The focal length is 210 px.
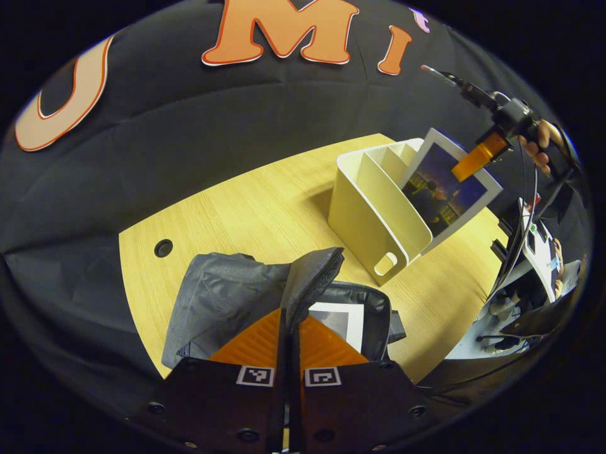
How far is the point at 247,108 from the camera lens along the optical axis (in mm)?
373

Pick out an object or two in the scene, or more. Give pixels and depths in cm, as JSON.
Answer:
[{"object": "grey schoolbag", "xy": [224, 302], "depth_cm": 32.7}, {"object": "cream bookshelf", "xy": [368, 215], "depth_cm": 33.7}, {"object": "table", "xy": [236, 208], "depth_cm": 50.7}]

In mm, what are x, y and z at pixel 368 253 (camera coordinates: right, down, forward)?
(133, 58, 387)

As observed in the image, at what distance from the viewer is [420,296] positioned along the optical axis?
376 millimetres

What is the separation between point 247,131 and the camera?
1.442ft

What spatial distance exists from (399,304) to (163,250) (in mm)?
569

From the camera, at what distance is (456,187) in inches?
10.88

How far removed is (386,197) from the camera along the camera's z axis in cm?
38.5

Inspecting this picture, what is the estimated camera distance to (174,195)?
46.9cm

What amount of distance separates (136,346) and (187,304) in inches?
16.17

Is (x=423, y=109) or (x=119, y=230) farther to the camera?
(x=423, y=109)

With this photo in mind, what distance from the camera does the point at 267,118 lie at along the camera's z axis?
0.435 meters

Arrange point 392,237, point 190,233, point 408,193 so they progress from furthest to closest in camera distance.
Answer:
1. point 190,233
2. point 408,193
3. point 392,237

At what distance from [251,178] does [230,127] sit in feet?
0.675

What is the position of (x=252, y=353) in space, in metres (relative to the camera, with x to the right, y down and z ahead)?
(-0.023, 0.071, 0.079)

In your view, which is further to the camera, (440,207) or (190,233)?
(190,233)

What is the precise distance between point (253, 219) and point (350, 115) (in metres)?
0.519

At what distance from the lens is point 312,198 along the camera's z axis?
536 millimetres
